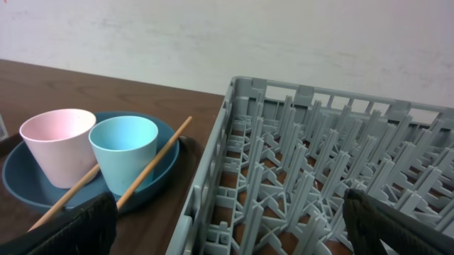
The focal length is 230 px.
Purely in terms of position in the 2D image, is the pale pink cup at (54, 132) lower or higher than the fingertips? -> Higher.
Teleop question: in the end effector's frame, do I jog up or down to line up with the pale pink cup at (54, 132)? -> Down.
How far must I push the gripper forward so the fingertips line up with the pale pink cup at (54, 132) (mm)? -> About 187 mm.
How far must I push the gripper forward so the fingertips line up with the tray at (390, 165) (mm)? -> About 158 mm.
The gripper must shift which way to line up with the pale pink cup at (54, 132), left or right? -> Left.
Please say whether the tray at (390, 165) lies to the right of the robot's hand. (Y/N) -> Y.
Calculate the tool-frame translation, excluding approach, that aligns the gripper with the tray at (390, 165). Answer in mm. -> Right by 196 mm and down by 84 mm.
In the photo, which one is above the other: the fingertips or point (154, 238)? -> The fingertips.
